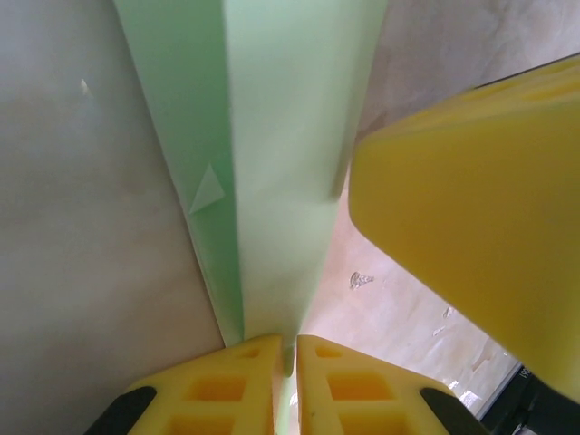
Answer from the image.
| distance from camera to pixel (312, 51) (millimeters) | 65 |
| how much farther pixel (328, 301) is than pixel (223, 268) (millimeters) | 31 |
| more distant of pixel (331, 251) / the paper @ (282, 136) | pixel (331, 251) |
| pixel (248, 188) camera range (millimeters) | 66 |
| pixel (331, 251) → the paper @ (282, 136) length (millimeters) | 39 |
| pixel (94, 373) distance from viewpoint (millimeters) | 63 |
